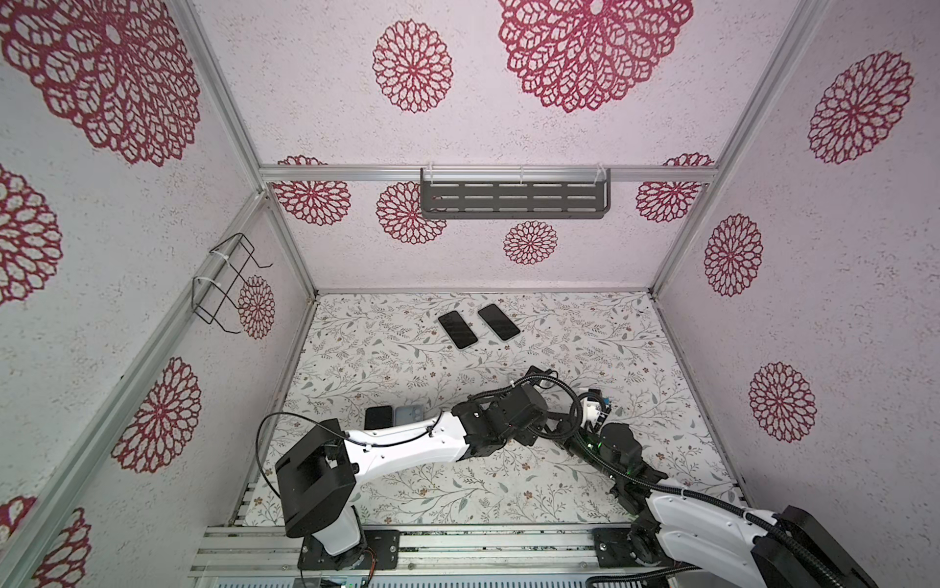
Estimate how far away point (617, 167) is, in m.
0.947
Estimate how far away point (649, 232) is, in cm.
111.8
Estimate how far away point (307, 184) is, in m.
0.978
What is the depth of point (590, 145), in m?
0.911
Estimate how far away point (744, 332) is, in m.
0.900
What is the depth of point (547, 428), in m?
0.786
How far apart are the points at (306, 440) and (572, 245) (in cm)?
96.3
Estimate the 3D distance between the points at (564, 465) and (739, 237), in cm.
71.7
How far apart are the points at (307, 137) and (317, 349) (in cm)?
56.5
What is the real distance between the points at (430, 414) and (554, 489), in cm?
35.1
